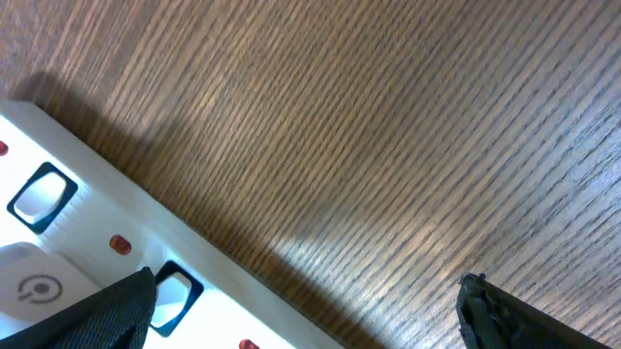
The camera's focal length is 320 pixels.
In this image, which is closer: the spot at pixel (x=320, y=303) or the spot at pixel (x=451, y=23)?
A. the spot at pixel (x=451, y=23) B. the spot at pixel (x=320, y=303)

A

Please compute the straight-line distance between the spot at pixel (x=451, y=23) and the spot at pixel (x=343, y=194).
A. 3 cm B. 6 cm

B

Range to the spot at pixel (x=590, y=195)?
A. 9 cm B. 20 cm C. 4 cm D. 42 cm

A

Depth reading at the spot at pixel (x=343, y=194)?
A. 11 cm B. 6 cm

A

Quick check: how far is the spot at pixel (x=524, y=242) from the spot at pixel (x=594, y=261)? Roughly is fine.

2 cm

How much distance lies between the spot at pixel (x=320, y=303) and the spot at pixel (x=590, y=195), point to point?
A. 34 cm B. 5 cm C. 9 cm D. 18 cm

C

